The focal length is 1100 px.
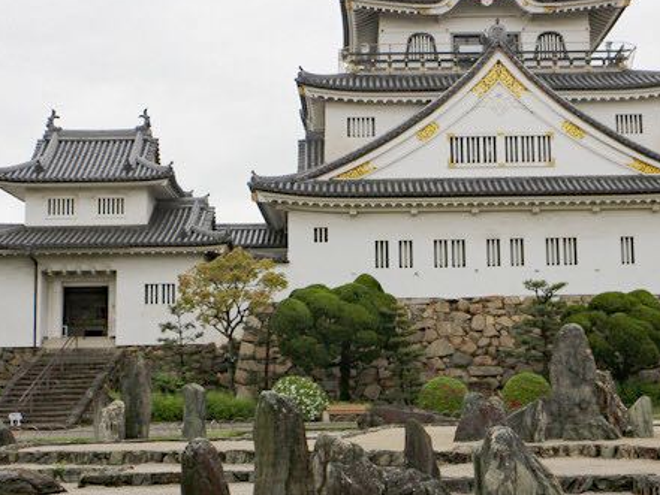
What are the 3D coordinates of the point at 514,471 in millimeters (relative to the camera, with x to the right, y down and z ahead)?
(1876, 2288, 11164)

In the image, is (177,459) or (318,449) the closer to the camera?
(318,449)

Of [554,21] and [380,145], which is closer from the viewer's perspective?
[380,145]

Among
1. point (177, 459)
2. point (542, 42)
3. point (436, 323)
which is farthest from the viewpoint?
point (542, 42)

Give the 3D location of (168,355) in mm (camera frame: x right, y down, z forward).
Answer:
(-5574, 3719, 38278)

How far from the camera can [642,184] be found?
37.4 metres

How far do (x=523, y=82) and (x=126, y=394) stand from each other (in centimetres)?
2031

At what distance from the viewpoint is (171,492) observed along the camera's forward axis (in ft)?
51.1

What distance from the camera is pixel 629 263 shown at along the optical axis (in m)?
38.1

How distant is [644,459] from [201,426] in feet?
33.6

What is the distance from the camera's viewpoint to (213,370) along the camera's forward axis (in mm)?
38094

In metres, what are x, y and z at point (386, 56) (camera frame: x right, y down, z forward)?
(2.31, -7.80, 44.54)

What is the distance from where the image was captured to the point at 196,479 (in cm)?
1276

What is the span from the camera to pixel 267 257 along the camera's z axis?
38077 mm

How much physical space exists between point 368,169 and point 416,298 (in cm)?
486

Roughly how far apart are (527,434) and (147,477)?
7.59 metres

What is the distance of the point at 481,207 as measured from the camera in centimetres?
3782

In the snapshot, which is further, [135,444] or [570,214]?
[570,214]

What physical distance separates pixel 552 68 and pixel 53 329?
21840mm

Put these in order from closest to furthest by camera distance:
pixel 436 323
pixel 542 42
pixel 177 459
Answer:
pixel 177 459, pixel 436 323, pixel 542 42

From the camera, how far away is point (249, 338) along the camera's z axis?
36515 mm

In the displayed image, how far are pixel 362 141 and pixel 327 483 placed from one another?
3093cm

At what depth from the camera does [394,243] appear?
125 feet
